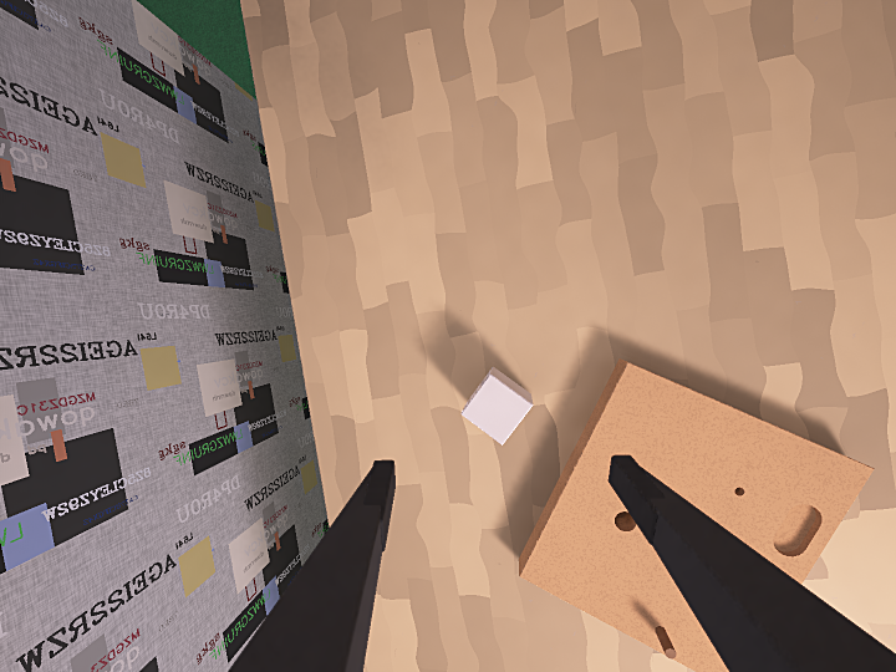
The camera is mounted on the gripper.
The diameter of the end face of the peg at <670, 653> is 0.6 cm.
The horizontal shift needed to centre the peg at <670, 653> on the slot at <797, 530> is 9.8 cm.
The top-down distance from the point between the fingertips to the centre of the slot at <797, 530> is 17.7 cm.
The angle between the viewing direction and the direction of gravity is 11 degrees.
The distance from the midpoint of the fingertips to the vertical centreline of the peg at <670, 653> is 17.1 cm.
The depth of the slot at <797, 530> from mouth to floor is 0.4 cm.
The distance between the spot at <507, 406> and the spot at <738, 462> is 13.5 cm.
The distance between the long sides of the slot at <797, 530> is 1.7 cm.
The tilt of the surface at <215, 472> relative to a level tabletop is 90 degrees.
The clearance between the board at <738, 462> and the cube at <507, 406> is 4.0 cm.
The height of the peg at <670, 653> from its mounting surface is 1.5 cm.
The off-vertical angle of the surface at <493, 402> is 90 degrees.
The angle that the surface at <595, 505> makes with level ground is 0 degrees.
